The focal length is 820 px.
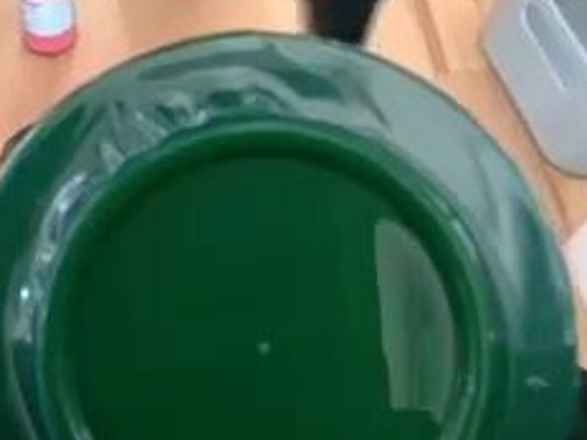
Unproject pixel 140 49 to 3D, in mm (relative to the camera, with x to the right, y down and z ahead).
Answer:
(-99, -110, 516)

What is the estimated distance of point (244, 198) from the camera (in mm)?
61

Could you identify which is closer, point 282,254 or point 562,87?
point 282,254

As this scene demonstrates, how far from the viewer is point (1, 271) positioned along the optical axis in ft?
0.196

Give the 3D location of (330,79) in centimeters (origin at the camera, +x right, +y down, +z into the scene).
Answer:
(0.3, -1.1, 6.5)

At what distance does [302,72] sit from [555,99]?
1.562 ft

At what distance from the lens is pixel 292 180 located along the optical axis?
6.2cm

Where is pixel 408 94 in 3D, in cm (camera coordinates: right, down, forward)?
(0.9, -1.0, 6.6)

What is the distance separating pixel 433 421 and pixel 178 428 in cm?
1.8

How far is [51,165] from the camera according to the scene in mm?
61

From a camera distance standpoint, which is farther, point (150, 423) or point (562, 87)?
point (562, 87)

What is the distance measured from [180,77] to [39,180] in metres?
0.014

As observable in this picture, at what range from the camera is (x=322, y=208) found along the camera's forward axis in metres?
0.062

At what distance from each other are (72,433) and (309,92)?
31mm

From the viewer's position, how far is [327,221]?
62mm

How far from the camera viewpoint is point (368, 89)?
2.56 inches

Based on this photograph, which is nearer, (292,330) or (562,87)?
(292,330)

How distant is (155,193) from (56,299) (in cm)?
1.1

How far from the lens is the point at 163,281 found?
0.060 metres

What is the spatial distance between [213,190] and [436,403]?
0.072 ft

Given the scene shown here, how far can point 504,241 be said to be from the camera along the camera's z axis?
66mm
